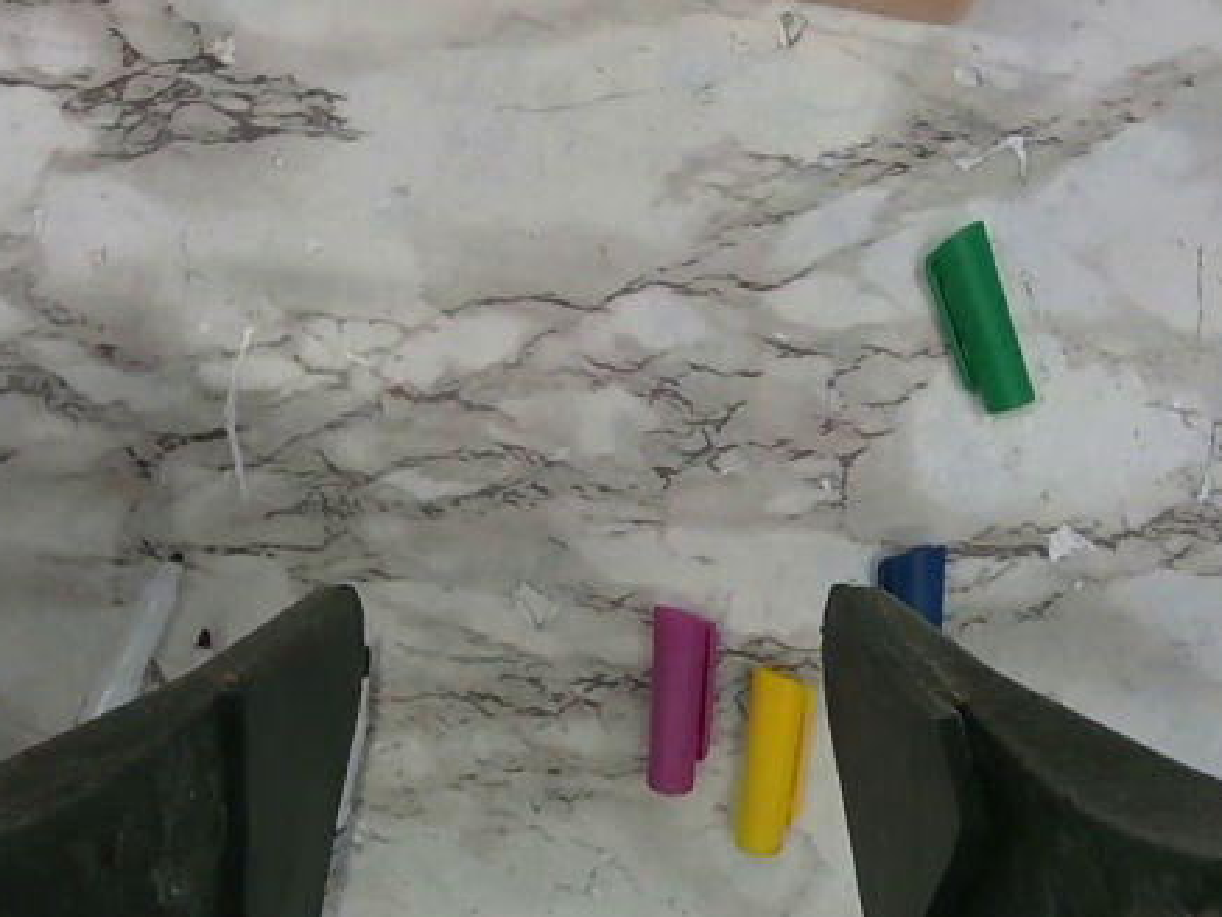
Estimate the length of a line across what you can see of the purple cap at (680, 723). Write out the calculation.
Real size ≈ 4.1 cm
Endpoints: (677, 795), (686, 611)
Apparent size = sqrt((686 - 677)^2 + (795 - 611)^2) = 184 px
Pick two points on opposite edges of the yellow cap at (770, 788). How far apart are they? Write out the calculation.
Real size ≈ 4.2 cm
Endpoints: (762, 857), (785, 672)
Apparent size = sqrt((785 - 762)^2 + (857 - 672)^2) = 186 px
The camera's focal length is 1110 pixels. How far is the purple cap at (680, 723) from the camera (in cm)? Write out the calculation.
Depth = focal length * real size / apparent size = 1110 * 4.1 / 184 = 24.7 cm
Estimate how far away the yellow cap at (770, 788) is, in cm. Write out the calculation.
Depth = focal length * real size / apparent size = 1110 * 4.2 / 186 = 25.1 cm
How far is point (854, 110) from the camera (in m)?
0.25
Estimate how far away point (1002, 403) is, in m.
0.24
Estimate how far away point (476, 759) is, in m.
0.26
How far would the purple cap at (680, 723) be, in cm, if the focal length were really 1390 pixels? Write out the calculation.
Depth = focal length * real size / apparent size = 1390 * 4.1 / 184 = 31.0 cm
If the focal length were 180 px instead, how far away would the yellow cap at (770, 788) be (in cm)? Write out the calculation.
Depth = focal length * real size / apparent size = 180 * 4.2 / 186 = 4.1 cm
